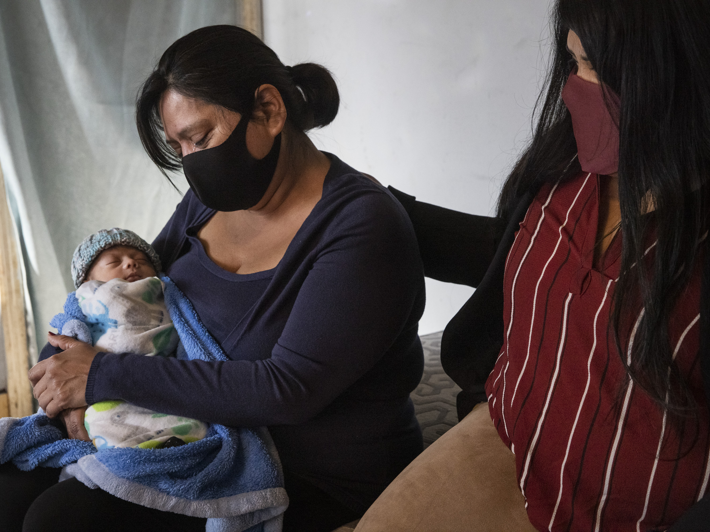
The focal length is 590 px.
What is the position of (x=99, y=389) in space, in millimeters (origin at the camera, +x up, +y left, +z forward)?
(-230, 477, 1120)

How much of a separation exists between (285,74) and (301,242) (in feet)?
1.26

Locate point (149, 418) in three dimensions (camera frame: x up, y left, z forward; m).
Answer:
(-0.28, 0.38, 1.11)

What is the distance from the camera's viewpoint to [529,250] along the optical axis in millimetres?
1037

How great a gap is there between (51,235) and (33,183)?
22 cm

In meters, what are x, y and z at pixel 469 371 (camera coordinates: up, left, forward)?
(-0.22, -0.23, 1.21)

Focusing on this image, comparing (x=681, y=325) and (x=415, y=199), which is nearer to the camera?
(x=681, y=325)

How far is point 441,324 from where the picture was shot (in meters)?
2.53

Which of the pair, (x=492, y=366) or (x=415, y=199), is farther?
(x=415, y=199)

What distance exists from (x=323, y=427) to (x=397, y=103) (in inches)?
67.7

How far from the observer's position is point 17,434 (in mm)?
1141

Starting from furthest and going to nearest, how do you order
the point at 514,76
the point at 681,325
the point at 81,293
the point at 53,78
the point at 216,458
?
the point at 53,78
the point at 514,76
the point at 81,293
the point at 216,458
the point at 681,325

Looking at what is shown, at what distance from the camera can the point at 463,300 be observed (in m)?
2.38

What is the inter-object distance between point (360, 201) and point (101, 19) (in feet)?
6.58

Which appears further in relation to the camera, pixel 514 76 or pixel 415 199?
pixel 514 76

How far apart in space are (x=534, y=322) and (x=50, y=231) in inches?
86.2

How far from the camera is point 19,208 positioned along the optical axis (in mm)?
2387

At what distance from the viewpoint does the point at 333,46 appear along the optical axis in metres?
2.74

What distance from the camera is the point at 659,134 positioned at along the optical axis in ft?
2.68

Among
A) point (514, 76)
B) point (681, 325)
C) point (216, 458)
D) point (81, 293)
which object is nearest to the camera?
point (681, 325)

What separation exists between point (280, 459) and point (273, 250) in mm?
412

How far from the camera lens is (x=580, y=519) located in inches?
33.7

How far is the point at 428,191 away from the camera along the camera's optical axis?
2.44 metres
